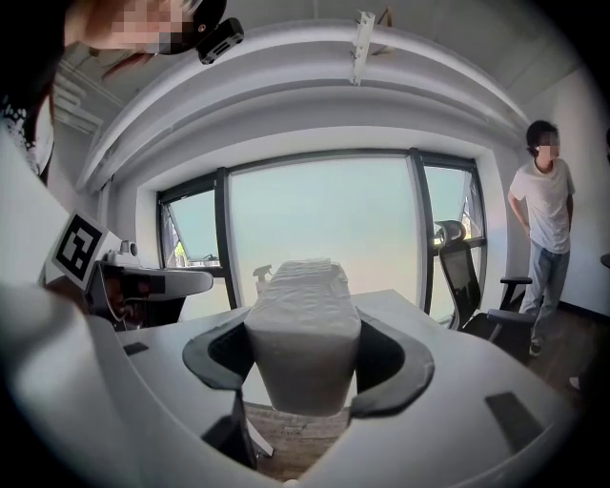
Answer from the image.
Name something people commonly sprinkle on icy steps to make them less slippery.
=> Salt
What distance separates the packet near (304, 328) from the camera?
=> Approximately 6.6cm.
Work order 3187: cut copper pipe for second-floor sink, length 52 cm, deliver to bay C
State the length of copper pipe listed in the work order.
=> The copper pipe length listed is 52 cm.
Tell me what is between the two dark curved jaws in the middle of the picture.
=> It is a white packet with a wrinkled surface.
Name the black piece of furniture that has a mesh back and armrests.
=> An office chair
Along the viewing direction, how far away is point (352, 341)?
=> Approximately 6.5cm.
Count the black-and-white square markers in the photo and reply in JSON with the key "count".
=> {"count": 1}
